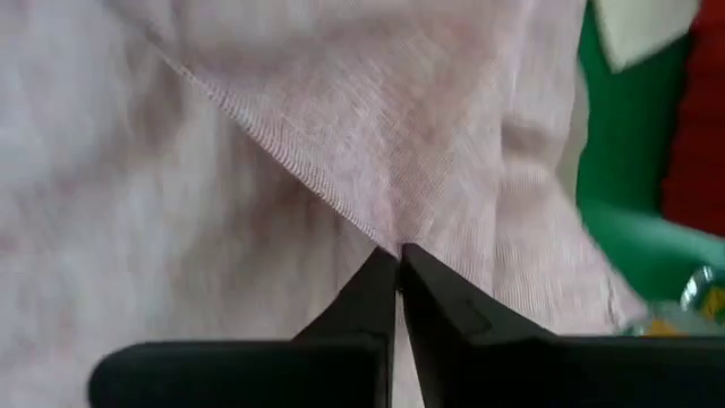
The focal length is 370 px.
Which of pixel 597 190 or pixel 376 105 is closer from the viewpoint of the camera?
pixel 376 105

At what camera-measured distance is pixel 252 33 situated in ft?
0.45

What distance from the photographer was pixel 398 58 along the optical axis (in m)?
0.14

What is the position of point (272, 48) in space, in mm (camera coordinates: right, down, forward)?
(-33, -58, 136)

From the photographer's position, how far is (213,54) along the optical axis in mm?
133

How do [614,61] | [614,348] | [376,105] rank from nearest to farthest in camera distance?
1. [614,348]
2. [376,105]
3. [614,61]

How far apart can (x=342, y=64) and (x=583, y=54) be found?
0.24m

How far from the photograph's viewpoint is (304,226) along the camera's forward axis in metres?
0.15

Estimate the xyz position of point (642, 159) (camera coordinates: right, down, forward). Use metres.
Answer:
(0.242, -0.040, 0.315)

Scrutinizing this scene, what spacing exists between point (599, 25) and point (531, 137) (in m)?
0.19

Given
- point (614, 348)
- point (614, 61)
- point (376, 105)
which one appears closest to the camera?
point (614, 348)

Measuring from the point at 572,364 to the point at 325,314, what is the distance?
1.63 inches

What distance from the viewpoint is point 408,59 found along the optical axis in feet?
0.47

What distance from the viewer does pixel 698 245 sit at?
0.36 metres

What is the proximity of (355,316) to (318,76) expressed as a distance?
9.3 cm

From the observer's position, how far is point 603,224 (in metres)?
0.32

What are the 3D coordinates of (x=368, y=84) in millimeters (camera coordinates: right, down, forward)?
(2, -44, 134)

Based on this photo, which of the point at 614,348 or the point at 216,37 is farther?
the point at 216,37

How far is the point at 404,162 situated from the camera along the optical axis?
0.13 m

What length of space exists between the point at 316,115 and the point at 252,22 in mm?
48

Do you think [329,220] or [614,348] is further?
[329,220]

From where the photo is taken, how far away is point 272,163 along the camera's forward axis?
14.8 cm

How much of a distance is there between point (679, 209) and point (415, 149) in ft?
1.00
